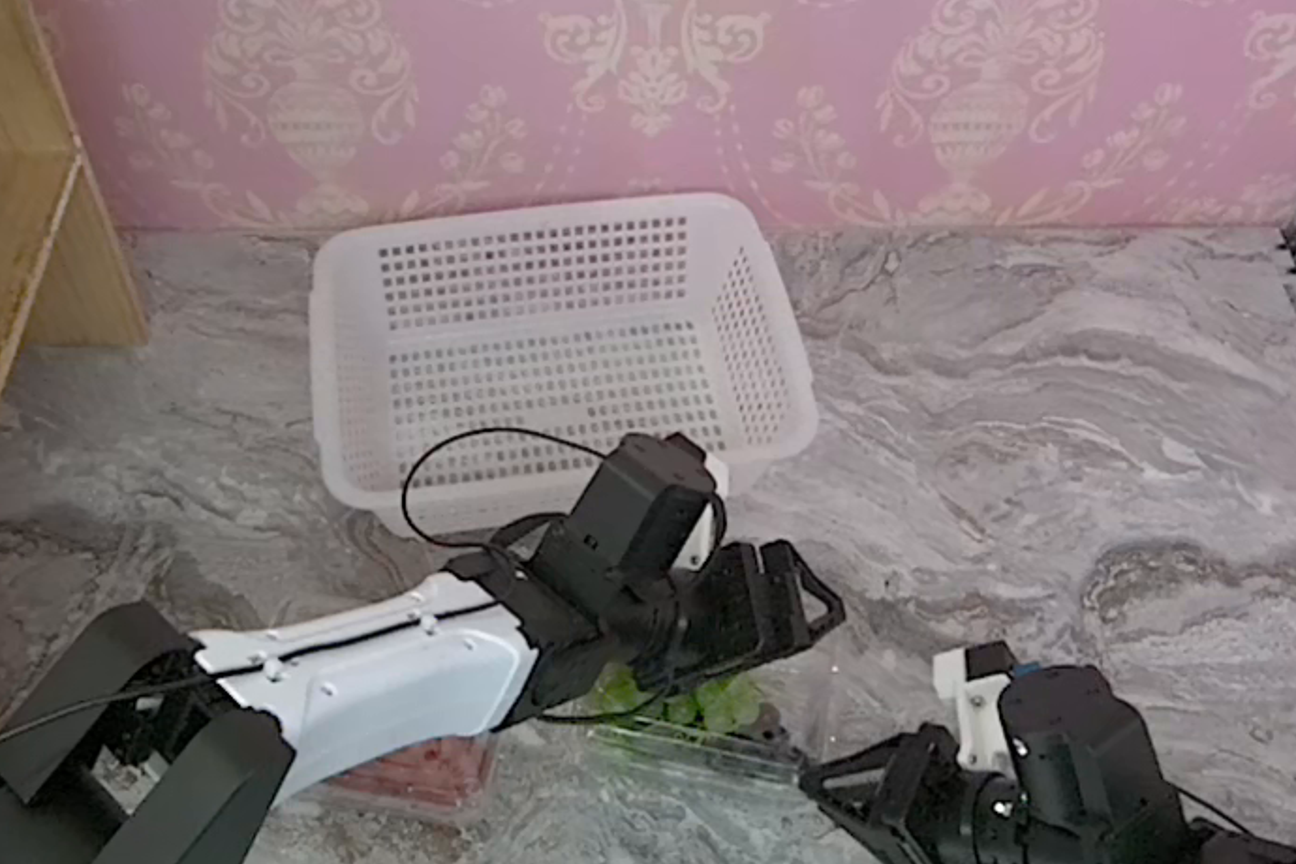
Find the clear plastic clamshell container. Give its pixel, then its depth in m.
(436, 754), 0.865 m
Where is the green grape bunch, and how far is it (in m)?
(724, 707), 0.894 m
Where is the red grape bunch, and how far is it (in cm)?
(446, 769), 85.9 cm
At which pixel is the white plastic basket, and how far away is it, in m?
(461, 363), 1.137 m
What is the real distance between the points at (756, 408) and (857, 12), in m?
0.318
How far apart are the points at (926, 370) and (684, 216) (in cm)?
23.6
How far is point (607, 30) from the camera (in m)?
1.096
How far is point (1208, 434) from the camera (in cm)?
109.8
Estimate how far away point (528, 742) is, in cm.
93.6
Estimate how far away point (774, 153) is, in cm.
119.1
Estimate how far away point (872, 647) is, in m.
0.981
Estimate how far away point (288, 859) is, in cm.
89.0
